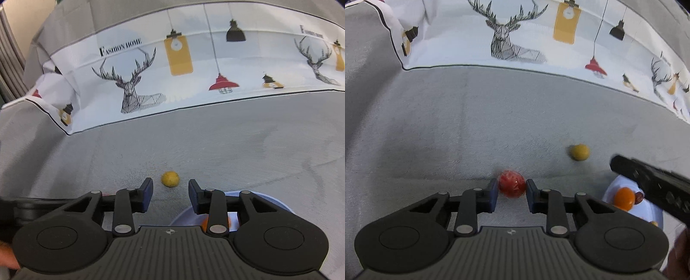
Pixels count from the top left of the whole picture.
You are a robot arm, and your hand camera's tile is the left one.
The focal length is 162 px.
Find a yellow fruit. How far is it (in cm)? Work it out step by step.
Location: (170, 178)
Opposite edges: (160, 179), (180, 179)
Apparent size = 180 - 160 = 20 px
Actual size: about 3.2 cm
Distance from the camera = focal length * actual size / apparent size = 162 * 3.2 / 20 = 25.9 cm
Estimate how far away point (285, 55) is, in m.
0.34
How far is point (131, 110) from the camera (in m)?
0.41
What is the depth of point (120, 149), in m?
0.33
